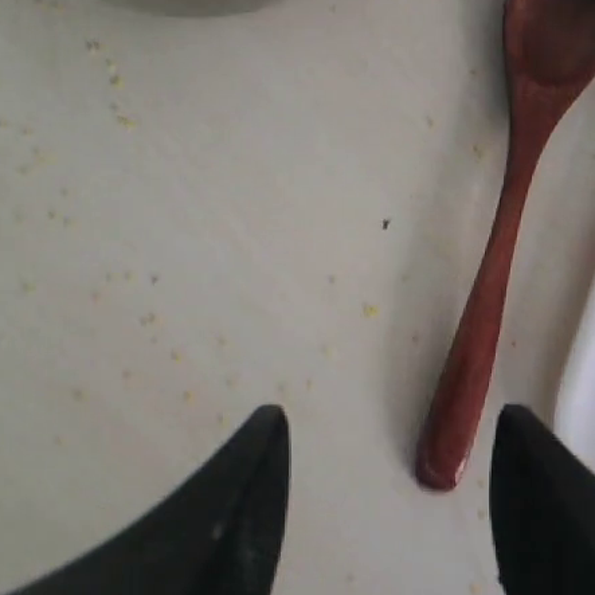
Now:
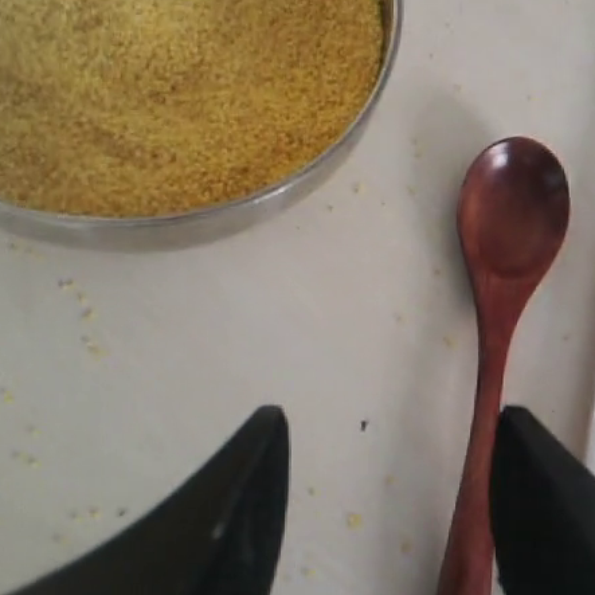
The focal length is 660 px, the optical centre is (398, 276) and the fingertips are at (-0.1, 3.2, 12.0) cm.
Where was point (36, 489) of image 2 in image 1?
[73, 250]
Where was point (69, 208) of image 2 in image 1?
out of view
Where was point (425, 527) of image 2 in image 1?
[435, 322]
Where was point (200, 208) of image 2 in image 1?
out of view
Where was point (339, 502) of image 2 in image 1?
[357, 293]
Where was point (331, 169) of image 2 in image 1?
out of view
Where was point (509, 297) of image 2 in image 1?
[546, 108]
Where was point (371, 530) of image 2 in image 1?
[385, 319]
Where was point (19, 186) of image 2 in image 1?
out of view
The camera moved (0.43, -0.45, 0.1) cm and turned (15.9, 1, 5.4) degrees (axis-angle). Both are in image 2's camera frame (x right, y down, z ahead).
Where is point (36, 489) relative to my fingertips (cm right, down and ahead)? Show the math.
Match in image 1: (73, 250)
Lens distortion: small, but there's too little parallax to triangulate reliably
Depth by eye ≈ 18.6 cm
Right of the camera = (x - centre x) × depth / focal length = (36 - 398) × 18.6 / 660 = -10.2 cm
Down from the camera = (y - centre y) × depth / focal length = (489 - 276) × 18.6 / 660 = 6.0 cm
Offset = (right, down, depth) - fingertips = (-10.2, 6.0, 18.6) - (-0.1, 3.2, 12.0) = (-10.1, 2.8, 6.6) cm
Between the fingers? no
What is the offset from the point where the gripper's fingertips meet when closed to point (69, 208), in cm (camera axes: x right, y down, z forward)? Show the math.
Match in image 1: out of view, so can't triangulate
Depth by eye ≈ 15.9 cm
Right of the camera = (x - centre x) × depth / focal length = (69 - 398) × 15.9 / 660 = -7.9 cm
Down from the camera = (y - centre y) × depth / focal length = (208 - 276) × 15.9 / 660 = -1.6 cm
Offset = (right, down, depth) - fingertips = (-7.9, -1.6, 15.9) - (-0.1, 3.2, 12.0) = (-7.8, -4.8, 3.9) cm
Between the fingers? no
